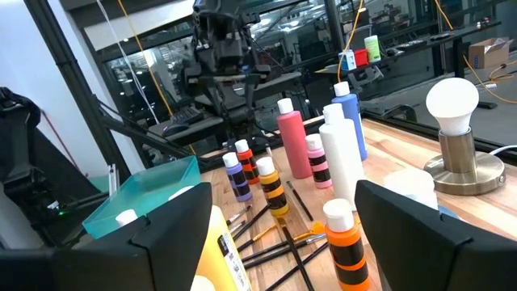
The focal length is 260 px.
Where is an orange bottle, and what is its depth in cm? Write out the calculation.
Location: (342, 227)
Edge pixels: (330, 248), (361, 242)
Span in the image = sqrt((361 - 330)^2 + (248 - 242)^2) = 32 px
True span ≈ 3.1 cm
Depth = focal length * true span / span in the image = 260 * 3.1 / 32 = 25.2 cm
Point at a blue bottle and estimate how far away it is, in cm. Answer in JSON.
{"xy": [352, 101], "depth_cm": 50.7}
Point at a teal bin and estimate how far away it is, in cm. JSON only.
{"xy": [144, 192], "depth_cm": 73.4}
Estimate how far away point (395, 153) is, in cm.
53.1
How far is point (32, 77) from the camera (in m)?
2.885
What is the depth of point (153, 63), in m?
3.174
